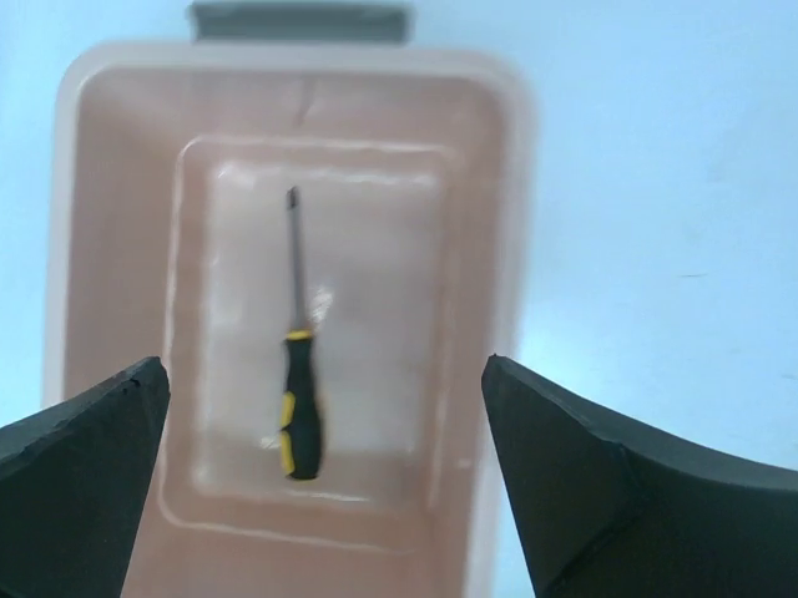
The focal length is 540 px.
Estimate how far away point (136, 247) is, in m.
0.32
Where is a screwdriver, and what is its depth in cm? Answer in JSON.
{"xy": [301, 401], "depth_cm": 38.5}
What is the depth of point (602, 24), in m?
0.36
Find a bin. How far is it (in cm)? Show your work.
Pixel: (71, 249)
Opposite edges: (47, 312), (514, 333)
Span in the image = sqrt((514 - 47)^2 + (333 - 312)^2) = 467 px
True span ≈ 22.5 cm
Depth = focal length * true span / span in the image = 540 * 22.5 / 467 = 26.0 cm
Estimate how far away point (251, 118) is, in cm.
33.0
